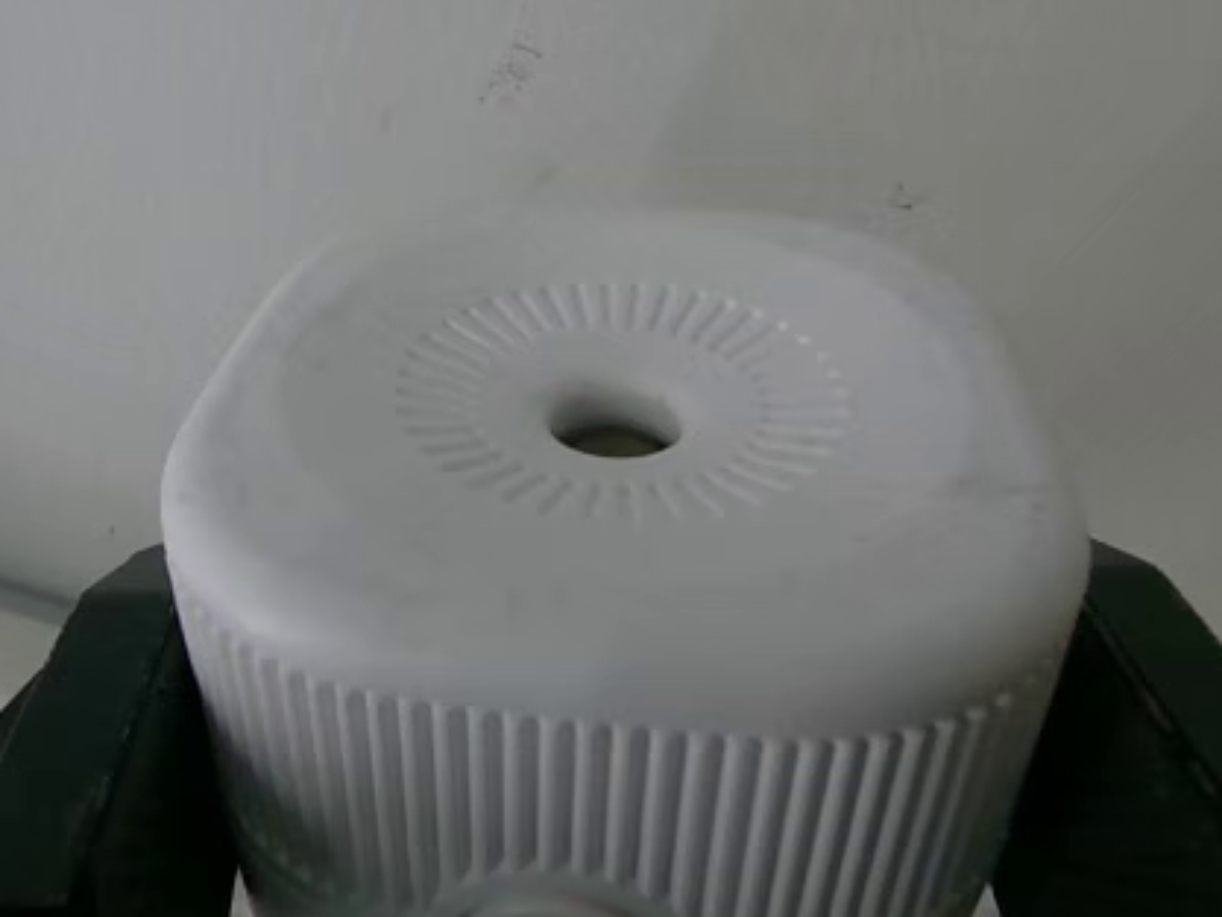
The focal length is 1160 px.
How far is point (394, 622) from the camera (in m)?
0.061
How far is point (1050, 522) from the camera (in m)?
0.065
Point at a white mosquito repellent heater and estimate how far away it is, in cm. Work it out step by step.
Position in the image: (628, 558)
Opposite edges: (194, 660), (1059, 660)
Apparent size = 1059 - 194 = 865 px
Real size ≈ 5.0 cm
Distance = focal length × real size / apparent size = 1160 × 5.0 / 865 = 6.7 cm
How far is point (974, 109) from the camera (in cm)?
16.0
